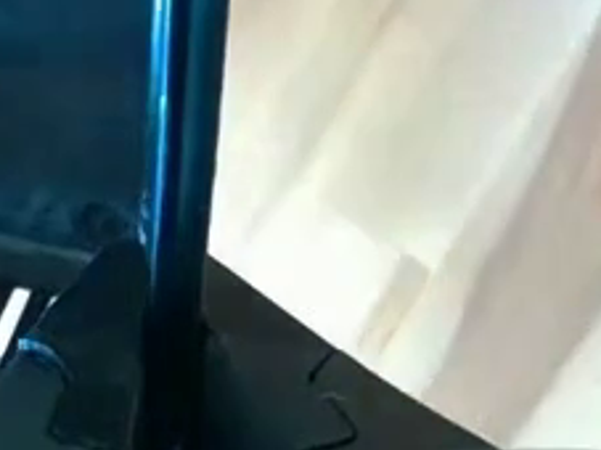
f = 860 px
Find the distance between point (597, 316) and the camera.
About 36.4 cm.
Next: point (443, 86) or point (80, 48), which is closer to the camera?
Point (80, 48).
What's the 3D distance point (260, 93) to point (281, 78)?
About 1.1 cm.
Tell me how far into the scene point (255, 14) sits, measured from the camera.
About 36.9 cm.
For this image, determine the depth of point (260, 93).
About 37.1 cm.
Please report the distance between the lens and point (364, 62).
About 36.7 cm.
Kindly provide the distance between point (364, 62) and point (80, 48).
About 23.0 cm.
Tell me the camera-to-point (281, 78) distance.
About 37.0 cm.
